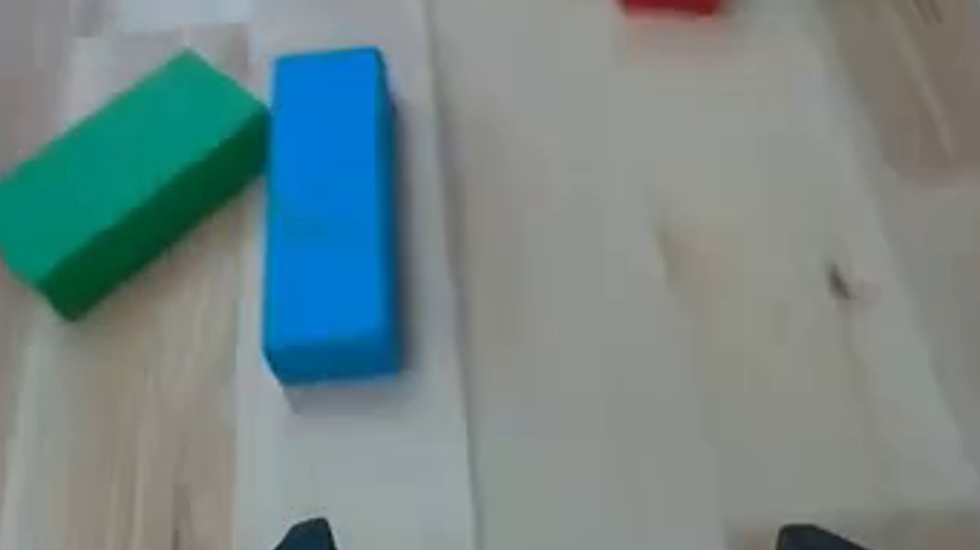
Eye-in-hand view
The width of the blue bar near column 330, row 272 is 2.5 cm.
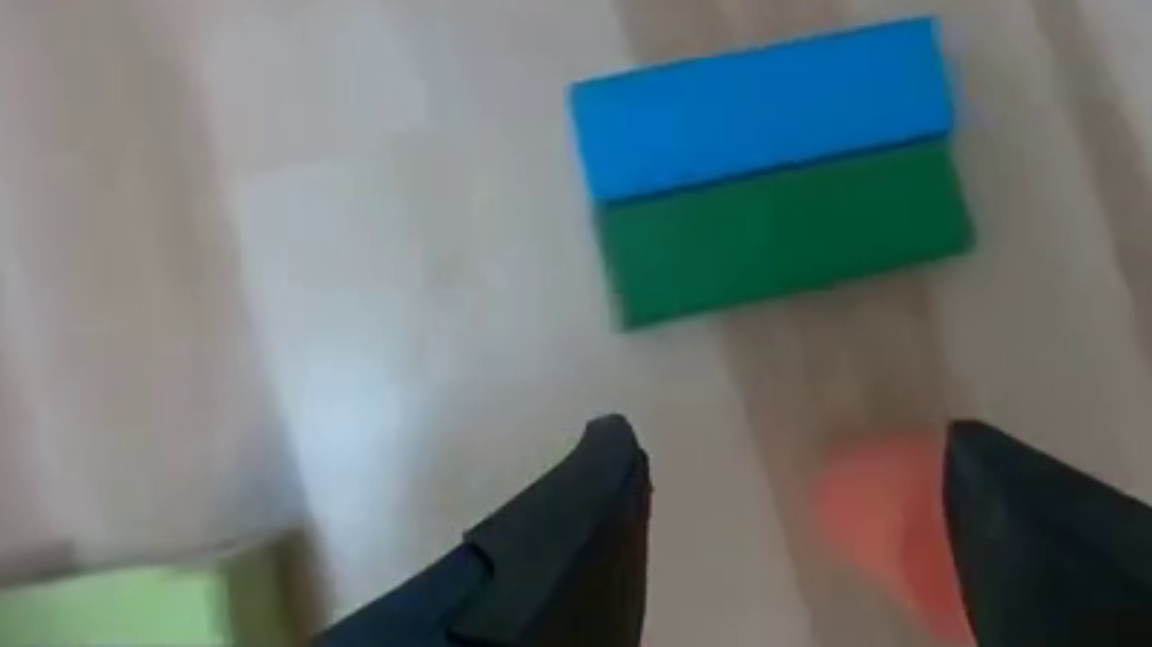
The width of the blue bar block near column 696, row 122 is 2.4 cm.
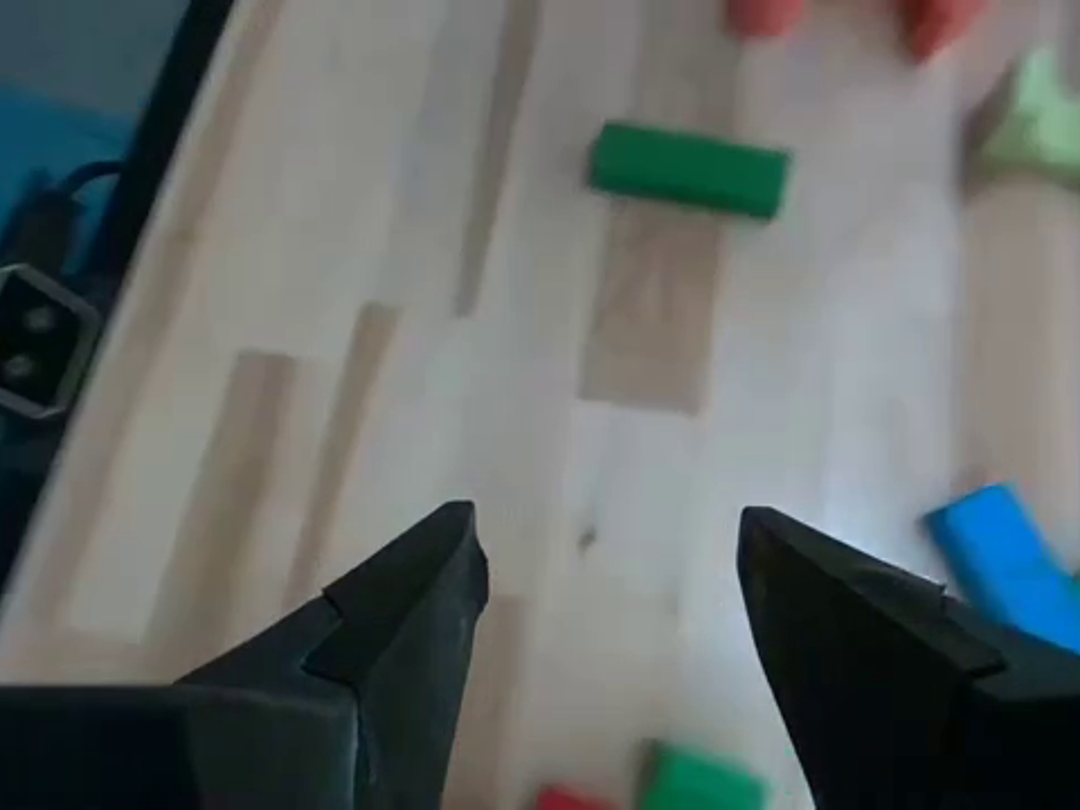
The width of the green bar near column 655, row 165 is 2.6 cm.
